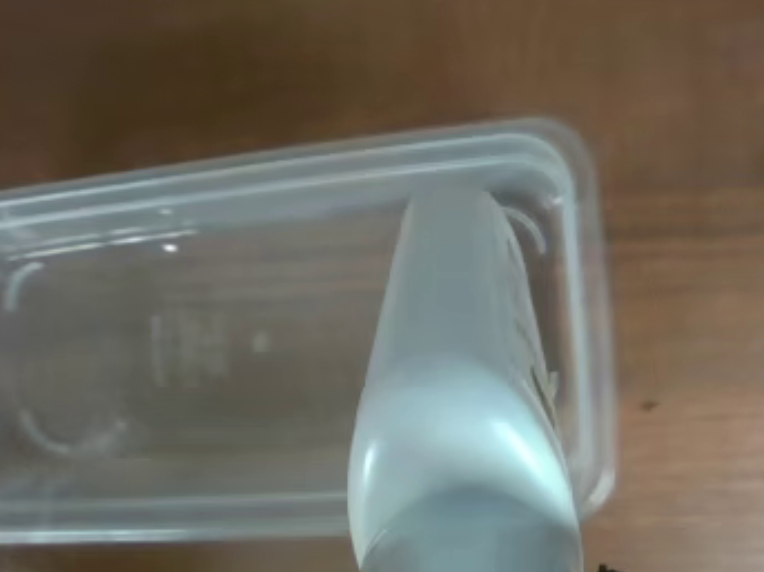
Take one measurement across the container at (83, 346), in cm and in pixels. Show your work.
Real span ≈ 19.1 cm
Edge pixels: (184, 164), (215, 537)
Span in pixels = √((215 − 184)² + (537 − 164)²) = 374 px
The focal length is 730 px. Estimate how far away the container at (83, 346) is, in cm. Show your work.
Distance = focal length × real span / span in pixels = 730 × 19.1 / 374 = 37.3 cm
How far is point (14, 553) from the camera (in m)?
0.402
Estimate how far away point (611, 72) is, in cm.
31.5
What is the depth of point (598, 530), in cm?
33.9
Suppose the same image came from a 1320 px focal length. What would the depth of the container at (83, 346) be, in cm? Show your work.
Distance = focal length × real span / span in pixels = 1320 × 19.1 / 374 = 67.4 cm
